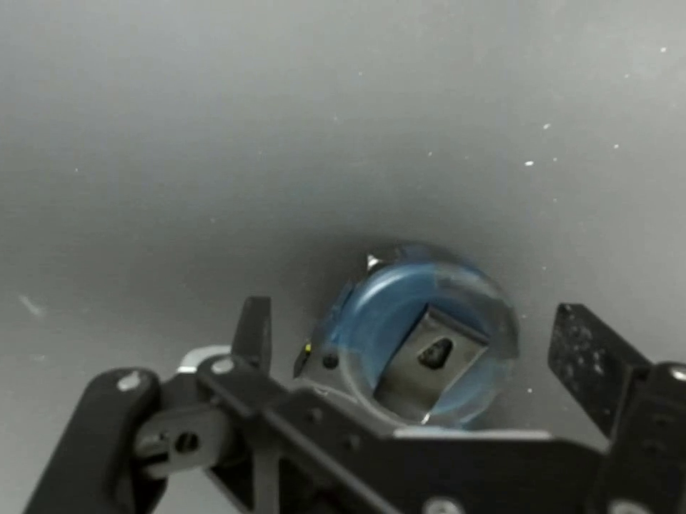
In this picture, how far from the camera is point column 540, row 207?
7.3 in

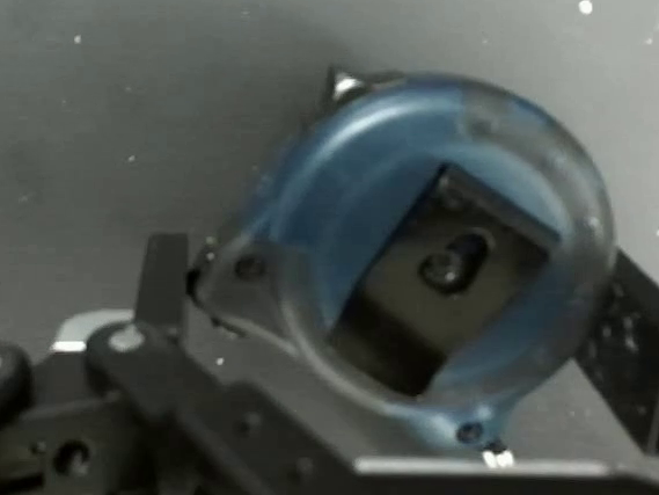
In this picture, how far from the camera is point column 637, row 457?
8.8 in

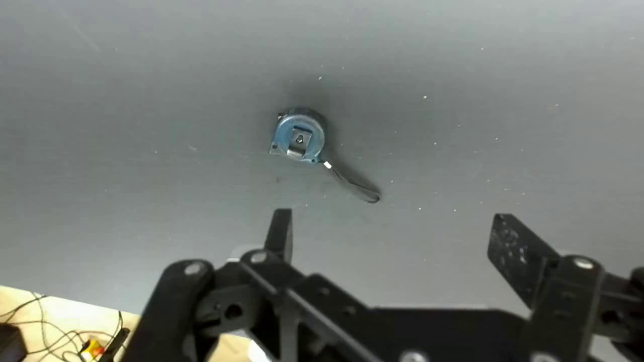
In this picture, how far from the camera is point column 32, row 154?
20.1 in

